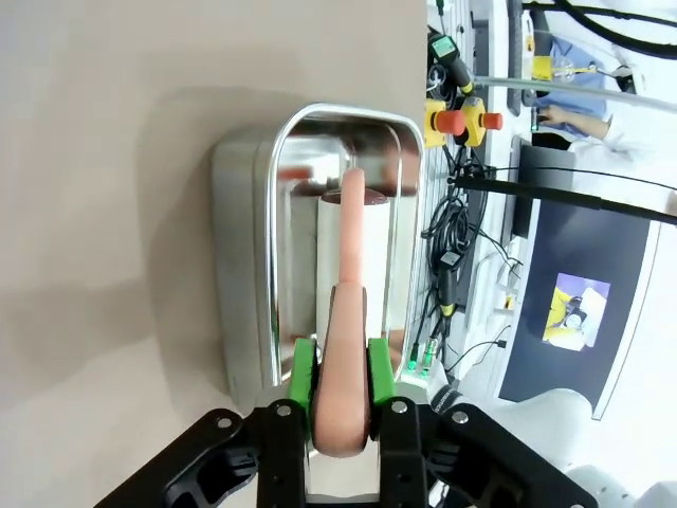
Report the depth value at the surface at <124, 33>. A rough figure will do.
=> It's 121 mm away.
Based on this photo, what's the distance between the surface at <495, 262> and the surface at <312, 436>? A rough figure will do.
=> My estimate is 1042 mm.
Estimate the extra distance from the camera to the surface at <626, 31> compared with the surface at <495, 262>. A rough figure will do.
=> That's about 215 mm.
